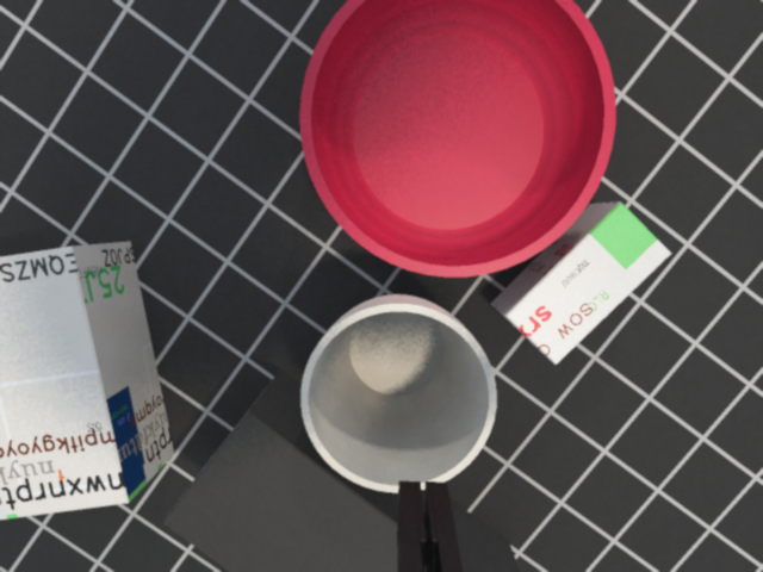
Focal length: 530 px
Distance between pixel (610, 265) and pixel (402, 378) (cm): 11.4
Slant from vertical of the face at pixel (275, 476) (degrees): 90
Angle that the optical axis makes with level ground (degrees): 83
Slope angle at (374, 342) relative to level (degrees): 0
